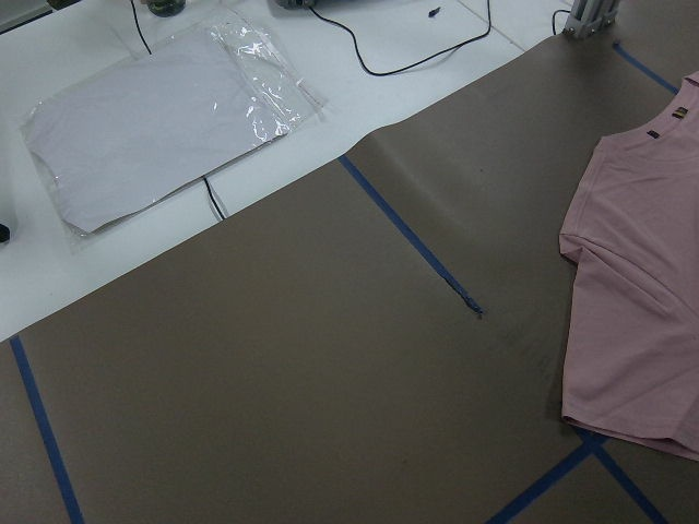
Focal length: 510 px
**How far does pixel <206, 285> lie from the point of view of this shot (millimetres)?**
Maybe 536 mm.

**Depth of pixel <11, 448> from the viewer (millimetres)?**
Around 465 mm.

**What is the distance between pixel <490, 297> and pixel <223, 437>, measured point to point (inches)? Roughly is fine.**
11 in

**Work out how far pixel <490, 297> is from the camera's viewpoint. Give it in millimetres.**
About 511 mm.

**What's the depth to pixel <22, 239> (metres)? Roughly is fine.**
It's roughly 0.71 m from the lens.

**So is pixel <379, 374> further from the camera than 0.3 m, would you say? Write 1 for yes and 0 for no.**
1

